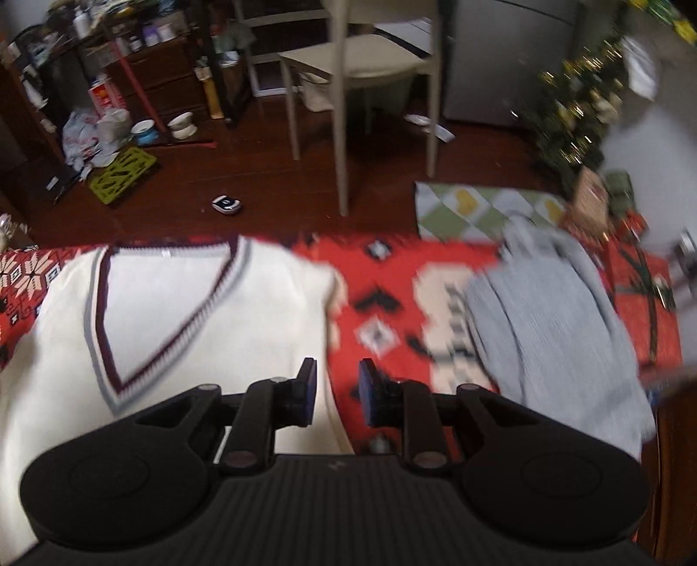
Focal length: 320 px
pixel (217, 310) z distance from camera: 26.9 centimetres
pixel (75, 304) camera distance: 28.0 centimetres
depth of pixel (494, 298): 23.0 centimetres
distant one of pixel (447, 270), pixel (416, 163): pixel (416, 163)
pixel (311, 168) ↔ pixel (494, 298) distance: 100.7 centimetres
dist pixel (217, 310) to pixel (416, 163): 102.6 centimetres
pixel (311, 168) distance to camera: 110.9 centimetres
